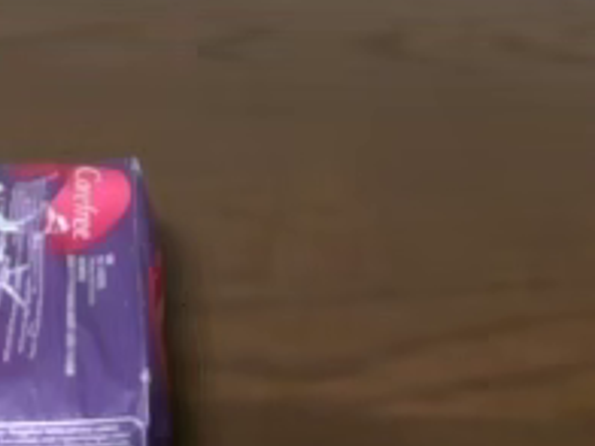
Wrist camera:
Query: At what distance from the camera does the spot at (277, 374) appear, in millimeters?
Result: Approximately 338 mm.
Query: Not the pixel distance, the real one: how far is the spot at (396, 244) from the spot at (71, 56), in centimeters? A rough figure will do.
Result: Approximately 21 cm.
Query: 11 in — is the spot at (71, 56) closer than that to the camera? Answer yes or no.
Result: No.
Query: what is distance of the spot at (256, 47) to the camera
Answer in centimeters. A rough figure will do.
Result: Approximately 53 cm.
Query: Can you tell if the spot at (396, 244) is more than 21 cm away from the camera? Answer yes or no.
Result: Yes.
